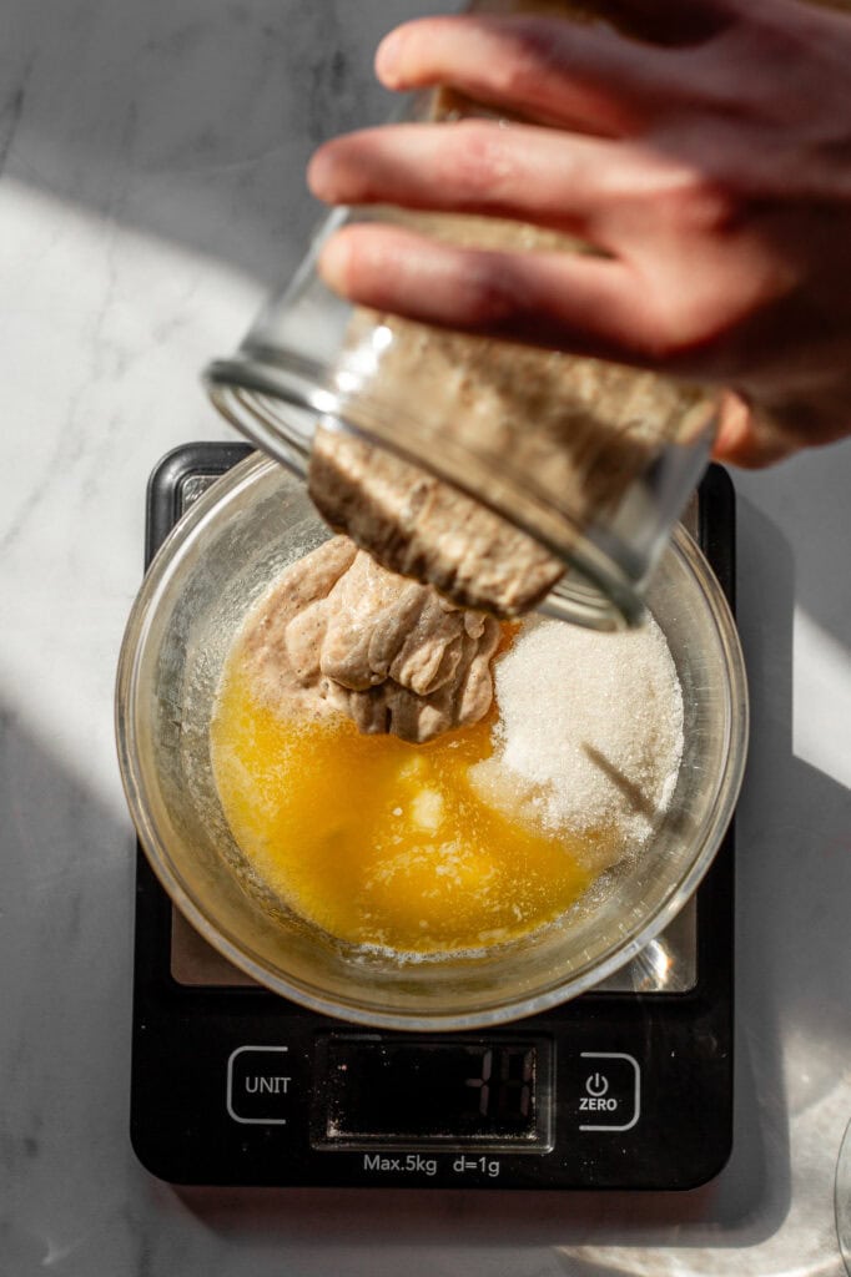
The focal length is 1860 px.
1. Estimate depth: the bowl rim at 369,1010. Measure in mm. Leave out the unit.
483
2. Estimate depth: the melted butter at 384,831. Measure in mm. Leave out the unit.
504
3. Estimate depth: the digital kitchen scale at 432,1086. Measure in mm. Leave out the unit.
530
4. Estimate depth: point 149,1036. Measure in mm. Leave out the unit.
529
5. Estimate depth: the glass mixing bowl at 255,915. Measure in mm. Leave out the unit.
504
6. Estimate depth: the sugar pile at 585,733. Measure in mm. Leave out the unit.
502
